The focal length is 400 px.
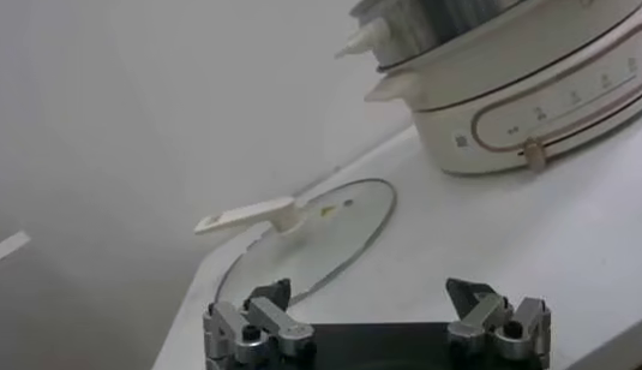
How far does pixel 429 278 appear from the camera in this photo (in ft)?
1.082

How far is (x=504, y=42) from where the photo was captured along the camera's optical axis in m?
0.319

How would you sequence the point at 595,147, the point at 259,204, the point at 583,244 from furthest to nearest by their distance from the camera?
the point at 259,204, the point at 595,147, the point at 583,244

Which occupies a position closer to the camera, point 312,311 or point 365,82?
point 312,311

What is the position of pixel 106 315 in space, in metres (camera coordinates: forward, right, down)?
(0.840, -0.446, 0.271)

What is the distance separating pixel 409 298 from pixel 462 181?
0.175m

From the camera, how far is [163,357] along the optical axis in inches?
20.27

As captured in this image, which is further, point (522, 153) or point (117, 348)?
point (117, 348)

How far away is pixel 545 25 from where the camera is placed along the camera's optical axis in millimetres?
303

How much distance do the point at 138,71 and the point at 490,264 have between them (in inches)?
26.73

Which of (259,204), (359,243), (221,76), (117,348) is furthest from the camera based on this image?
(117,348)

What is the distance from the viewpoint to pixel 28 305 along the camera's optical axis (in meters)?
0.816

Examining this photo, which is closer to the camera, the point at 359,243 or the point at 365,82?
the point at 359,243

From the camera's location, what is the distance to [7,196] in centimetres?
76.1

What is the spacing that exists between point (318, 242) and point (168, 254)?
43.6cm

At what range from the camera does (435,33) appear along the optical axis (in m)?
0.349

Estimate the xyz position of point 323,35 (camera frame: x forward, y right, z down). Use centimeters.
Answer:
(74.0, 0.6, -27.5)

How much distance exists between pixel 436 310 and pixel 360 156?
0.525 m

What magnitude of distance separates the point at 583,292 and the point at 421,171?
0.318 meters

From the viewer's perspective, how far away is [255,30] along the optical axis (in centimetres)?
72.8

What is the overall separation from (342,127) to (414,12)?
437 mm

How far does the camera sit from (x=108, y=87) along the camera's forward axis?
730 millimetres

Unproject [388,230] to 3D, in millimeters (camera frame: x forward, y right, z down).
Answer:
(442, 76, 51)
